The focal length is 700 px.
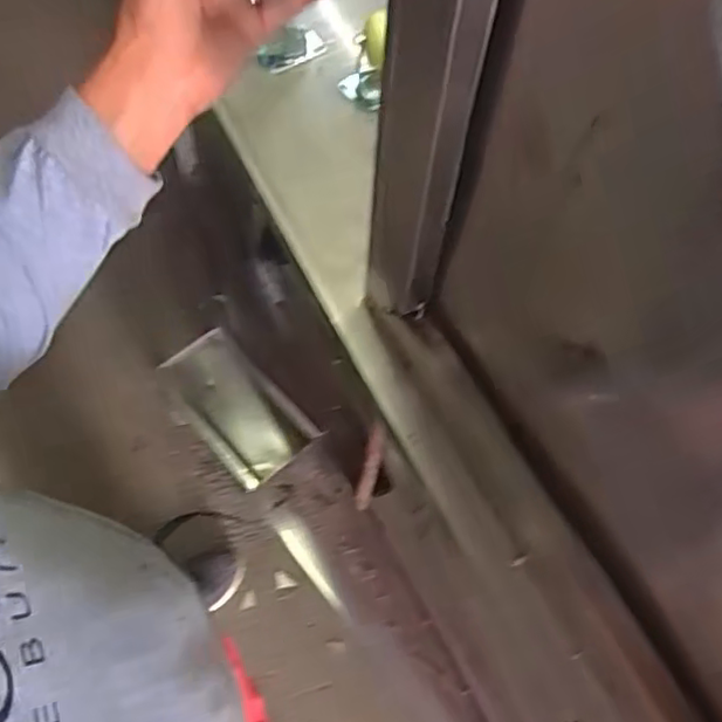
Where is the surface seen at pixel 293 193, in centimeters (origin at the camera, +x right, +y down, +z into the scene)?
(-8.4, -20.7, 86.9)

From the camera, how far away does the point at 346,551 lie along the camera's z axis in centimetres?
140.0

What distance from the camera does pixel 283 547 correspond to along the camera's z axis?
1407 mm

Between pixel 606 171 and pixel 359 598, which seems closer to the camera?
pixel 606 171

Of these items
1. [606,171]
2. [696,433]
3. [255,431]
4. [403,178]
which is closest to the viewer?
[606,171]

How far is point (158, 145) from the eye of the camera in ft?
1.459

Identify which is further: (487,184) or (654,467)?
(654,467)

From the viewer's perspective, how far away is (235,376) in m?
1.356

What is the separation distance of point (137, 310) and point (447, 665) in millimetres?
879

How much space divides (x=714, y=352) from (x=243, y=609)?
41.30 inches

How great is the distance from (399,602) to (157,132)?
1116 millimetres

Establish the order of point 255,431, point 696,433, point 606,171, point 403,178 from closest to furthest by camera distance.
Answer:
point 606,171 → point 696,433 → point 403,178 → point 255,431

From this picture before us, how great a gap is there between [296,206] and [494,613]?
0.858 meters

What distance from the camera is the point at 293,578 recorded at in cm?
137.9

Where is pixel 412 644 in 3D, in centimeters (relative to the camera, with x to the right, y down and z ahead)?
(9.7, 53.2, 133.0)

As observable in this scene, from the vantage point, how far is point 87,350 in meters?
1.331

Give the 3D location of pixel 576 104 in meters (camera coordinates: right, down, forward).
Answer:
(0.149, -0.177, 0.481)

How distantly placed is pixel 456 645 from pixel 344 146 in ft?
3.038

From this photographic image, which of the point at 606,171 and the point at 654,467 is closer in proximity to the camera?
the point at 606,171

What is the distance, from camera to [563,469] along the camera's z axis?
2.102 ft

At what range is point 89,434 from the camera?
1.381 m

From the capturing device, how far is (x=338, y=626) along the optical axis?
53.42 inches

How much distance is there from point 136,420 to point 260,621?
0.458 m
